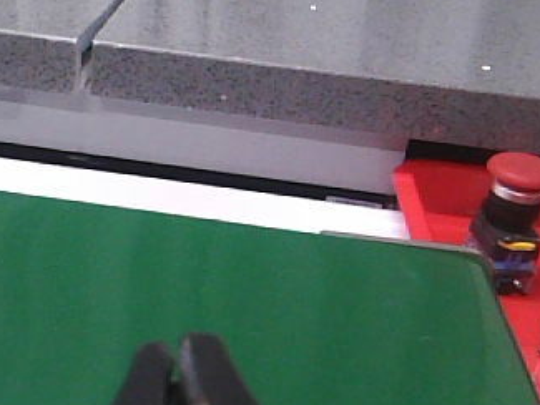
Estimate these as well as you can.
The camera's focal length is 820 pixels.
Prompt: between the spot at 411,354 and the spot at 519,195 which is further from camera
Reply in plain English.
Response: I'd go with the spot at 519,195.

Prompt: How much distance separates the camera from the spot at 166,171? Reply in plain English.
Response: It's roughly 58 cm from the lens.

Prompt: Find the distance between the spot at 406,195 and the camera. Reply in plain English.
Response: Looks like 53 cm.

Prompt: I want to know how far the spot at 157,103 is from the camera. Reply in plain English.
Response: About 54 cm.

